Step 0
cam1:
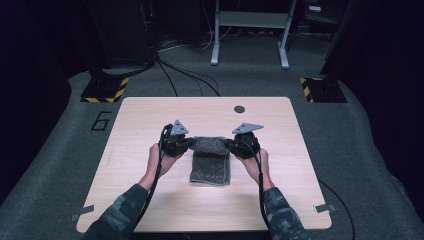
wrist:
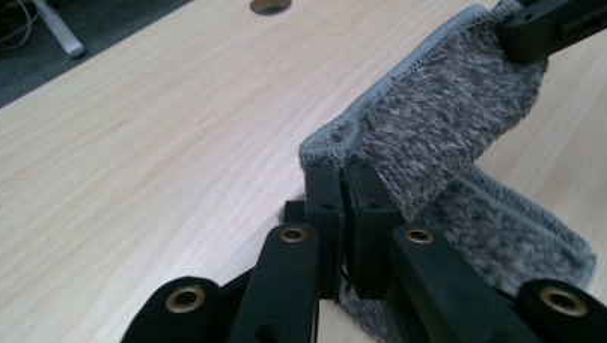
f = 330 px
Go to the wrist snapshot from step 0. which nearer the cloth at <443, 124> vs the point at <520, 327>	the point at <520, 327>
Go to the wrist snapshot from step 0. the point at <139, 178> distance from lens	10 inches
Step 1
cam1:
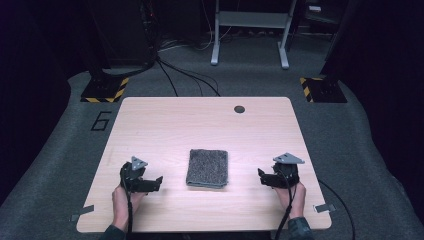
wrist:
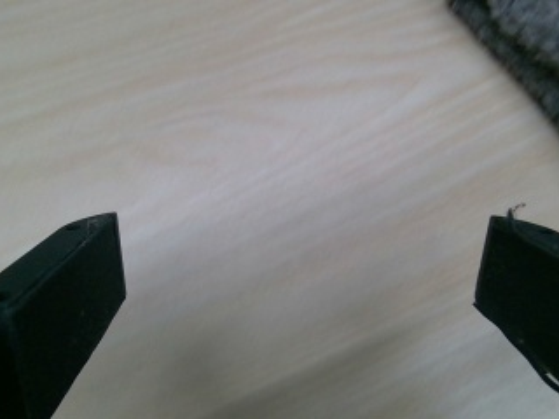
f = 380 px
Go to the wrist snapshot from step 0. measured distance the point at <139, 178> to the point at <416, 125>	9 inches
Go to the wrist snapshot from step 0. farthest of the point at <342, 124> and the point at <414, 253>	the point at <342, 124>
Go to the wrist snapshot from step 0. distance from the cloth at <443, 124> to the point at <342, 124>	2 inches
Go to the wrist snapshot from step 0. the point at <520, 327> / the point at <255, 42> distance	14 inches
